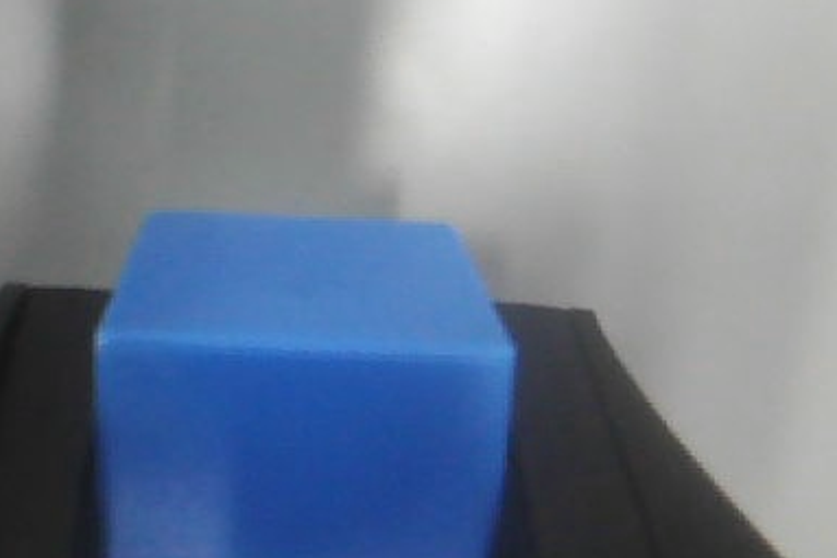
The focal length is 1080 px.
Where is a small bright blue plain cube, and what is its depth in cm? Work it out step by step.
Position in the image: (307, 373)
Opposite edges: (99, 454), (504, 461)
Apparent size = sqrt((504 - 99)^2 + (461 - 454)^2) = 405 px
Actual size: about 3.4 cm
Distance = focal length * actual size / apparent size = 1080 * 3.4 / 405 = 9.1 cm
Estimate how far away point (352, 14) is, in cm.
14.6
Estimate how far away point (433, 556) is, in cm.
9.2
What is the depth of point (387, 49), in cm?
14.8
